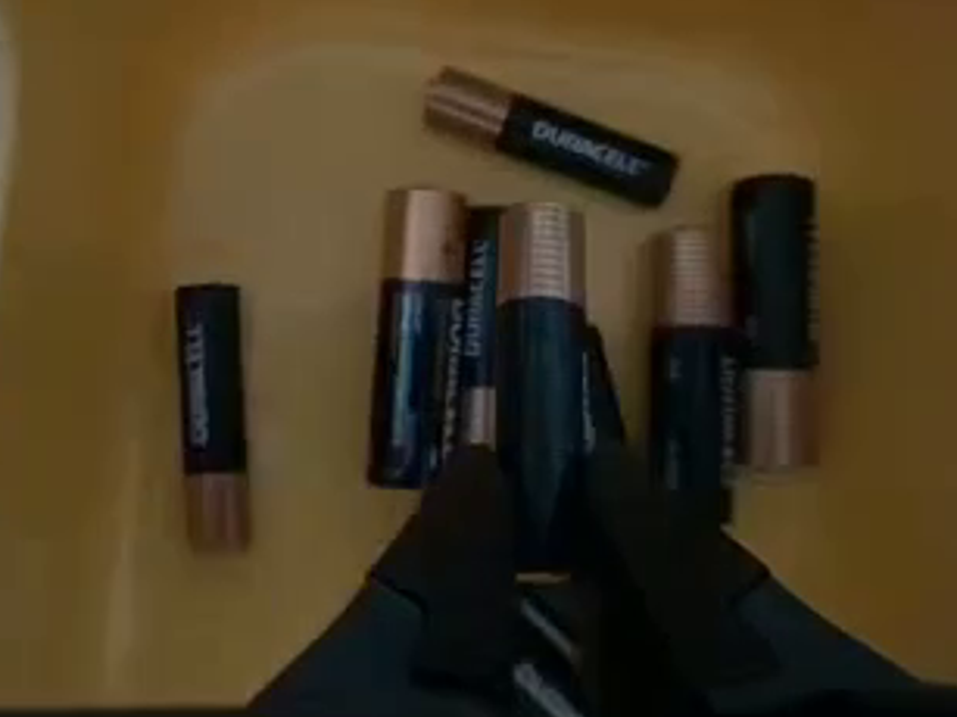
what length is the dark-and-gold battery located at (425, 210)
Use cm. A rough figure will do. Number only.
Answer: 5
